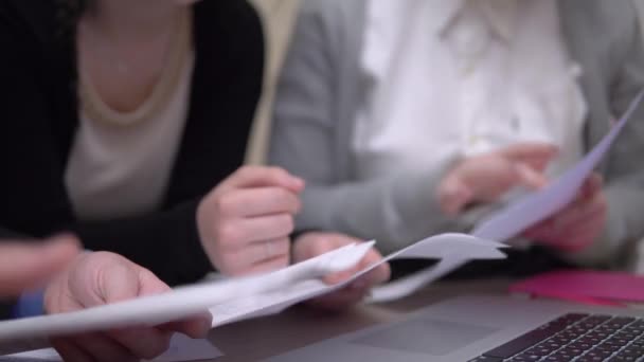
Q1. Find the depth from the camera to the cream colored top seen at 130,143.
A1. 1.079 m

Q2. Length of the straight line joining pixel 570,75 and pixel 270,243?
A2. 0.517 m

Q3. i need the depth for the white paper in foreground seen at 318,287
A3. 0.783 m

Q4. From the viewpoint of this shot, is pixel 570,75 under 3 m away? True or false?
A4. True

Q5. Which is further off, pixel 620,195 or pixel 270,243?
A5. Pixel 620,195

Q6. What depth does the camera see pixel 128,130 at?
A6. 1.072 m

